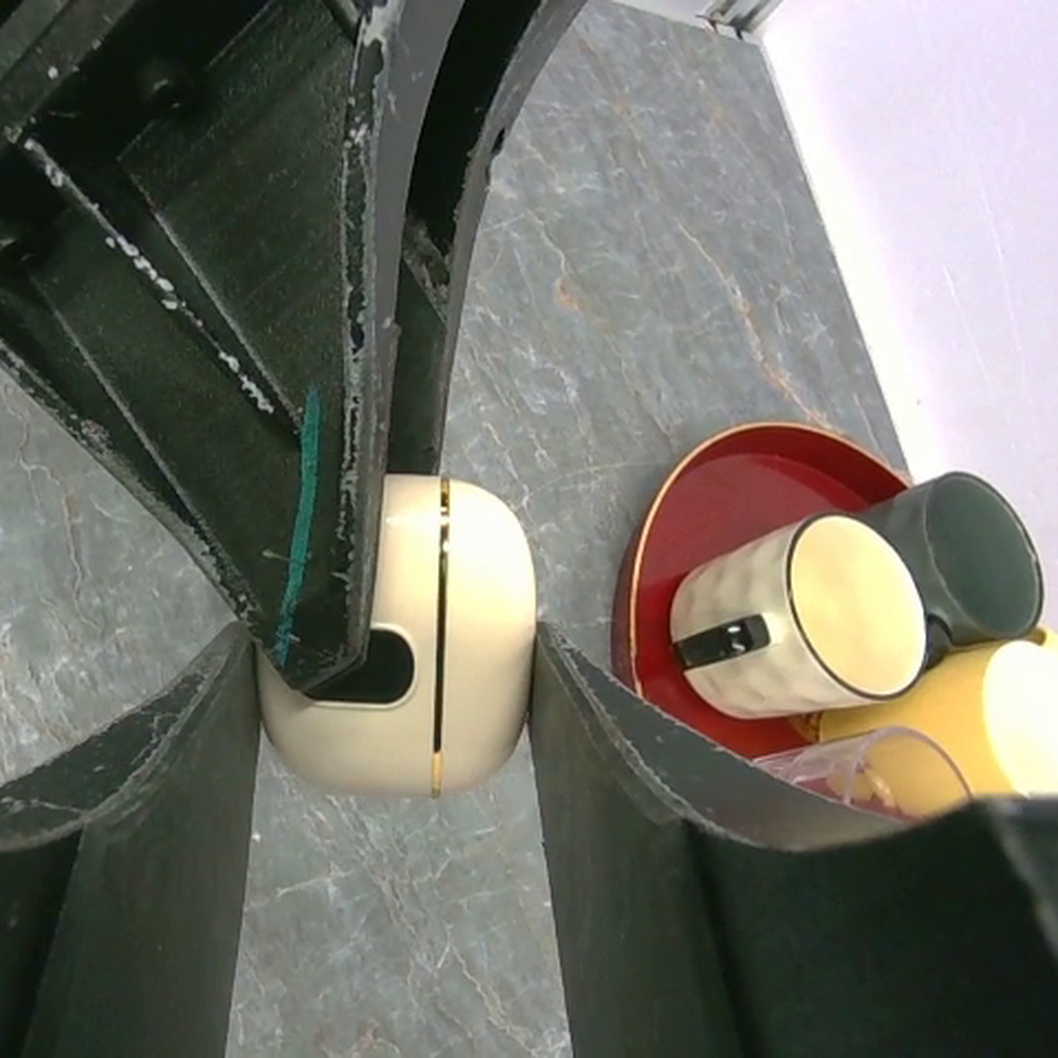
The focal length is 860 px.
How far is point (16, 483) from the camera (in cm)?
33.6
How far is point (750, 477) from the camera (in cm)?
50.9
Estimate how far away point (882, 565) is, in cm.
40.9
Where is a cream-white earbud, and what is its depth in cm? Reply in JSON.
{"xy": [426, 721], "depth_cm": 13.3}
